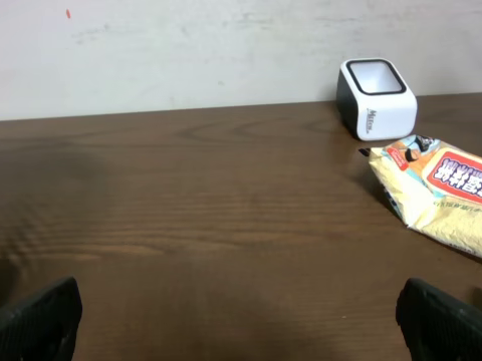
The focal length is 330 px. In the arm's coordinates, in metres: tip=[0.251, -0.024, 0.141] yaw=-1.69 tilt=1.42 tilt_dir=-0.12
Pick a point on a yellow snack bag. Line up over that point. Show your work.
Yellow snack bag: at (469, 202)
Where the gripper would land: below the picture
Gap right in the picture: about 0.227 m
Gap up in the picture: about 0.190 m
Picture right, in the arm's axes = (cos(yaw), sin(yaw)) = (cos(-1.69), sin(-1.69)) = (-0.119, -0.993)
Picture up, in the arm's axes = (-sin(yaw), cos(yaw)) = (0.993, -0.119)
Move = gap right * picture right + gap up * picture up = 0.227 * (-0.119, -0.993) + 0.190 * (0.993, -0.119) = (0.162, -0.248) m
Target = tip + move = (0.251, -0.024) + (0.162, -0.248) = (0.413, -0.272) m
Length of the move = sqrt(0.162^2 + (-0.248)^2) = 0.296 m
Lined up to begin with (within 0.02 m)? 0.296 >= 0.02, so no
